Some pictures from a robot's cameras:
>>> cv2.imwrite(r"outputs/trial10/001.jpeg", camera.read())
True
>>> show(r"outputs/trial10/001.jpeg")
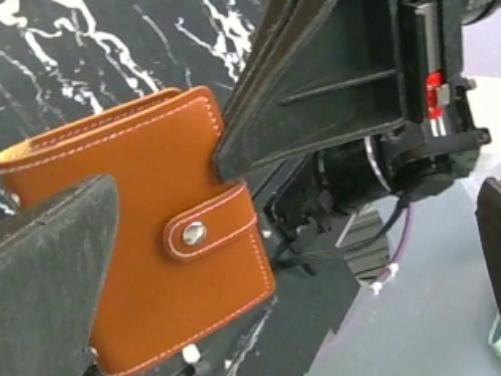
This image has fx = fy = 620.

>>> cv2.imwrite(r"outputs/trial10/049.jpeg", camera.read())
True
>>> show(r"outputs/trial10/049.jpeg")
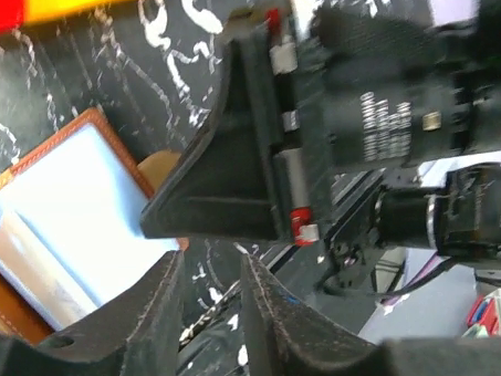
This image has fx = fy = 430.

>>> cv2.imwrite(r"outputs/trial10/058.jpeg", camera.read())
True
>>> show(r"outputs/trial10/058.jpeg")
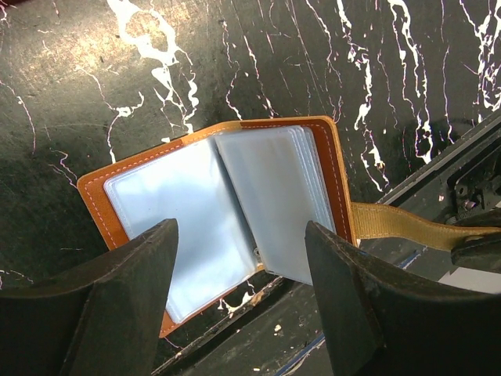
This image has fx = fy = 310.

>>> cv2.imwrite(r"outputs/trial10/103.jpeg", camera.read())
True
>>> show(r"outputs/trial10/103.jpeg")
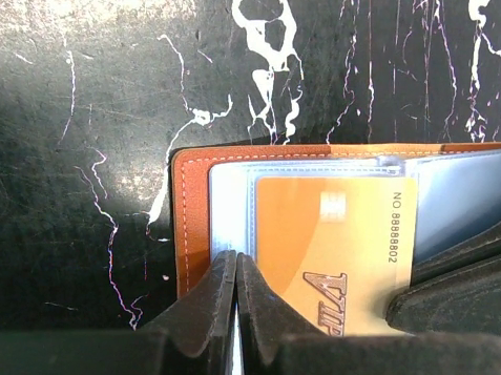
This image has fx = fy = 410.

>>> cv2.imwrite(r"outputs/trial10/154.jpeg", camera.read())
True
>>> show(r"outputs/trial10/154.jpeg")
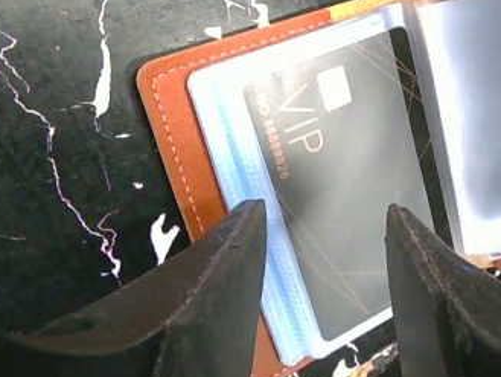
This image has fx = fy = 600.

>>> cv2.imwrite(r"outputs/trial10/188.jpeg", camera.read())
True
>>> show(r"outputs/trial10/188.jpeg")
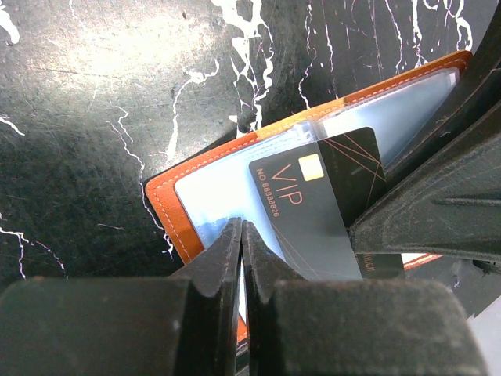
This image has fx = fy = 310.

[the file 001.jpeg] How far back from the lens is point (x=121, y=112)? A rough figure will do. The z-distance from the camera to point (x=121, y=112) is 24 cm.
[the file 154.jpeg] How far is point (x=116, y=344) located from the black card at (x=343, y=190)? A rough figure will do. Straight-line distance, point (x=116, y=344) to the black card at (x=343, y=190): 12 cm.
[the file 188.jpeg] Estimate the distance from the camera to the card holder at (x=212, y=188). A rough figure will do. The camera sees the card holder at (x=212, y=188) at a depth of 14 cm.
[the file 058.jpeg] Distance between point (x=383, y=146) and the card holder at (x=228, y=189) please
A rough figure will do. Going straight from point (x=383, y=146) to the card holder at (x=228, y=189) covers 14 cm.
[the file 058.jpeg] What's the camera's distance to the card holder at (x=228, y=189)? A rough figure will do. The depth of the card holder at (x=228, y=189) is 18 cm.
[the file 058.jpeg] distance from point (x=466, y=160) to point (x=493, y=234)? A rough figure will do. The real-world distance between point (x=466, y=160) and point (x=493, y=234) is approximately 24 cm.
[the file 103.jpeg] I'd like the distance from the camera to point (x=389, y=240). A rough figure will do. The range from the camera to point (x=389, y=240) is 14 cm.
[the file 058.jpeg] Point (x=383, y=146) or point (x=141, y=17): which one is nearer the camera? Between point (x=383, y=146) and point (x=141, y=17), the one more in the foreground is point (x=141, y=17).
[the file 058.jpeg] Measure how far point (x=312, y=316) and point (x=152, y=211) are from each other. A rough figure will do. distance from point (x=312, y=316) to point (x=152, y=211) is roughly 17 cm
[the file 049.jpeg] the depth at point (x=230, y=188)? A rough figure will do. Point (x=230, y=188) lies at roughly 20 cm from the camera.
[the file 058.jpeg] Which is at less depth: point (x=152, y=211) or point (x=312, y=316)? Between point (x=152, y=211) and point (x=312, y=316), the one closer to the camera is point (x=152, y=211).
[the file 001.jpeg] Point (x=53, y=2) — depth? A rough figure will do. The depth of point (x=53, y=2) is 41 cm.
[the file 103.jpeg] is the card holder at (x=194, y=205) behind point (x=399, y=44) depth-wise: No
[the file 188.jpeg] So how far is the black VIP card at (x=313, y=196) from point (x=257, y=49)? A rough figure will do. The distance from the black VIP card at (x=313, y=196) to point (x=257, y=49) is 8 cm.
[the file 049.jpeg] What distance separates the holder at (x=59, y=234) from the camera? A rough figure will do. The depth of the holder at (x=59, y=234) is 21 cm.
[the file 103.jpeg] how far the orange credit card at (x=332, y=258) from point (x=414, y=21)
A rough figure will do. A string stretched from the orange credit card at (x=332, y=258) to point (x=414, y=21) would measure 11 cm.
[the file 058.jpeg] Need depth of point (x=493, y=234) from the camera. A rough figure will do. The distance between the lens and point (x=493, y=234) is 11 cm.
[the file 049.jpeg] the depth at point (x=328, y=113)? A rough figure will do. Point (x=328, y=113) sits 17 cm from the camera.
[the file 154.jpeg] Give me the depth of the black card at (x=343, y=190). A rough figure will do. The camera sees the black card at (x=343, y=190) at a depth of 17 cm.
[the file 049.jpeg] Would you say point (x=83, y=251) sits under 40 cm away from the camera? Yes
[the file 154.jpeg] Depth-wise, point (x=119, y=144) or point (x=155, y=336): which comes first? Measured from the camera, the closer of point (x=119, y=144) and point (x=155, y=336) is point (x=155, y=336).
